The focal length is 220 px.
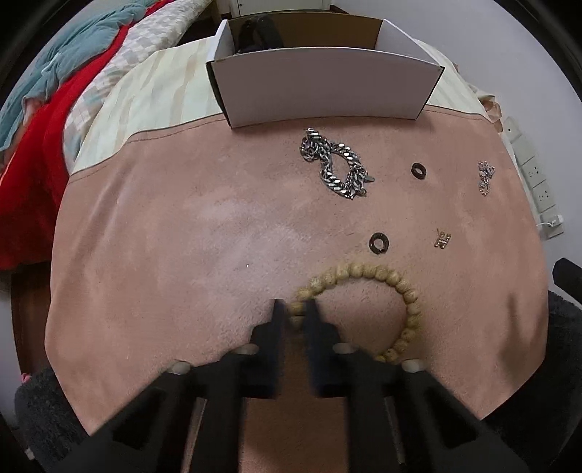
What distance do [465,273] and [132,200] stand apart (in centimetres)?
27.2

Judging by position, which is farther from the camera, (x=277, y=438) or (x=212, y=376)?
(x=277, y=438)

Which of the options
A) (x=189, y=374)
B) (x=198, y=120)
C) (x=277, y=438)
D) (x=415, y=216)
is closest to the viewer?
(x=189, y=374)

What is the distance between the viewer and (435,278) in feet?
0.431

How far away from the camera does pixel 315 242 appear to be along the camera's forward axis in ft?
0.457

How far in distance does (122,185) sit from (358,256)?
8.04 inches

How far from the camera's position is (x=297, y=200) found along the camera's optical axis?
0.482ft

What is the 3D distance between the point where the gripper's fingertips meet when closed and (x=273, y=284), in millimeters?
17

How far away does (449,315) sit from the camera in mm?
124

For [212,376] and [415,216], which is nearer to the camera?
[212,376]

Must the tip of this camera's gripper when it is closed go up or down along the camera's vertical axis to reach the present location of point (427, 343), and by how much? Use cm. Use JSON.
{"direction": "down", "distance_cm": 3.0}

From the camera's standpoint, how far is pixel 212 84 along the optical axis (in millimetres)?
118

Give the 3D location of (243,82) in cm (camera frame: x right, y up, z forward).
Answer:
(-3.4, 11.4, 12.2)

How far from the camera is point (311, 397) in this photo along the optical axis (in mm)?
114

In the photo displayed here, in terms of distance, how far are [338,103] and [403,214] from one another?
0.103 meters

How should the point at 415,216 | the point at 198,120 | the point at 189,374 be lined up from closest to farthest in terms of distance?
the point at 189,374 < the point at 415,216 < the point at 198,120

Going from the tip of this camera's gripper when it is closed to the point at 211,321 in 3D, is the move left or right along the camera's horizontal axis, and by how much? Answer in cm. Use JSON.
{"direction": "left", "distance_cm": 5.0}

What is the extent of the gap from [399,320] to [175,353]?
147 millimetres

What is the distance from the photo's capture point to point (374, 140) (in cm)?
16.1

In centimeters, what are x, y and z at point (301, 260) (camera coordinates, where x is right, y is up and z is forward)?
(0.5, -0.8, 13.6)

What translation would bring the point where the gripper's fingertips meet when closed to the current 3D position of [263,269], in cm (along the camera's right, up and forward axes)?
(-1.8, 2.1, 0.5)

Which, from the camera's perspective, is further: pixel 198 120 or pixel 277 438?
pixel 198 120

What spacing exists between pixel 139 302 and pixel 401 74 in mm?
260

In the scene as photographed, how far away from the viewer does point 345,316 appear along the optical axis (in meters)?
0.127

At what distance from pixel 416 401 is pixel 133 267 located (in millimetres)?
181

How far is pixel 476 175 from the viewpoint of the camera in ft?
0.509

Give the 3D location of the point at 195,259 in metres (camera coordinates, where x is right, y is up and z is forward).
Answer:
(-0.064, -0.008, 0.137)
